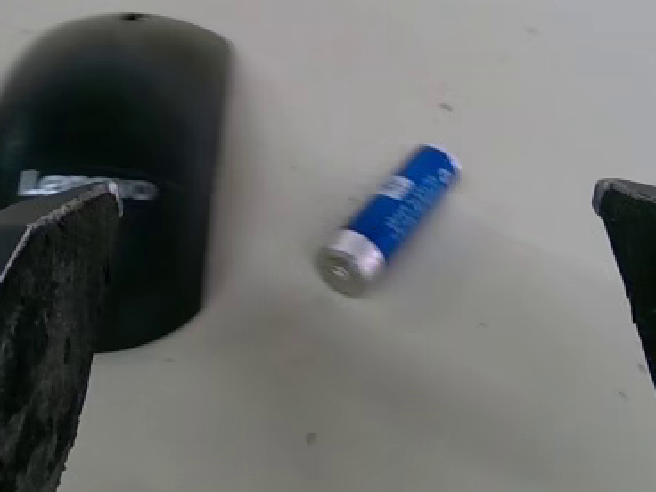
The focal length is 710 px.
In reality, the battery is 0.013m wide.
